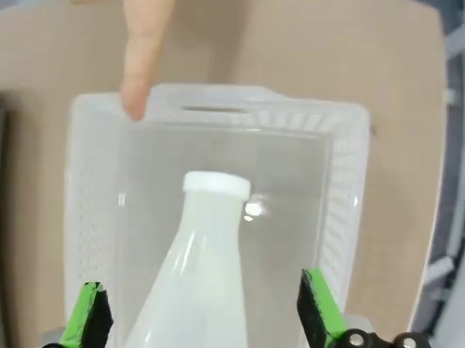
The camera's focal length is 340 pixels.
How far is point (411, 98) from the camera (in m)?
0.251
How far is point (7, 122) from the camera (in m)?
0.341
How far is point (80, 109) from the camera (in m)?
0.240
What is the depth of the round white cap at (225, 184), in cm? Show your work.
Actual size: about 4.9 cm
Opposite edges: (184, 179), (249, 188)
Size in pixels = sqrt((249 - 184)^2 + (188 - 179)^2) = 66 px
Distance from the camera = focal length * actual size / size in pixels = 340 * 4.9 / 66 = 25.2 cm
